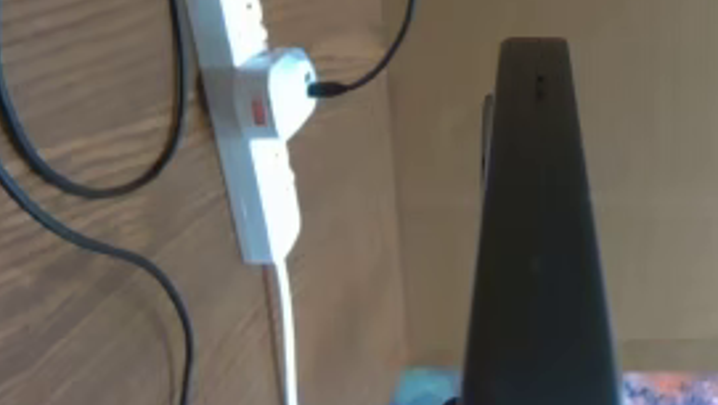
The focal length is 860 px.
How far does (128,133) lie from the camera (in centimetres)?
49.8

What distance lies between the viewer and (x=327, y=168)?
813mm

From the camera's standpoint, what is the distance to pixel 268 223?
624 millimetres

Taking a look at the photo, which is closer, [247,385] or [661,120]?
[247,385]

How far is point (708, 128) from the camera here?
3.013 feet

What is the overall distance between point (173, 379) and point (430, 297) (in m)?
0.575

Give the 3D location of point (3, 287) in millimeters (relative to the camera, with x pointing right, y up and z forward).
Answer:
(-148, -35, 411)

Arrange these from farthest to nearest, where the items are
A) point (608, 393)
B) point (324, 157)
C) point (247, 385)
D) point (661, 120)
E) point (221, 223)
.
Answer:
1. point (661, 120)
2. point (324, 157)
3. point (247, 385)
4. point (221, 223)
5. point (608, 393)

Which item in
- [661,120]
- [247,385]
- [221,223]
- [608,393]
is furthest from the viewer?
[661,120]

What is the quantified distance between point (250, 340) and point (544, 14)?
49.3 cm

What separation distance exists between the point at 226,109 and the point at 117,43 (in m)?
0.105

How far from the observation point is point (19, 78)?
41.4 centimetres

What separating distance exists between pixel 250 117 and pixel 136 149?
0.267 feet

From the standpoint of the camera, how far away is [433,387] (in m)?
1.139

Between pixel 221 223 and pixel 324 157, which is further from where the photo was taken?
pixel 324 157

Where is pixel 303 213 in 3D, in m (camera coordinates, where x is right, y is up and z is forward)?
(-0.043, -0.008, 0.754)

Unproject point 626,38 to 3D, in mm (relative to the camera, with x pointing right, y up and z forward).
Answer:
(294, 181, 909)

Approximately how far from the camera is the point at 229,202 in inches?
24.30

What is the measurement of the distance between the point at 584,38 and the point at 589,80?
4.9 cm

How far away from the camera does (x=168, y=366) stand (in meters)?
0.547

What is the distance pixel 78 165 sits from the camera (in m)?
0.456

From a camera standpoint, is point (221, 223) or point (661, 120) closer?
point (221, 223)

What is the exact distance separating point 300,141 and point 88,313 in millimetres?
305
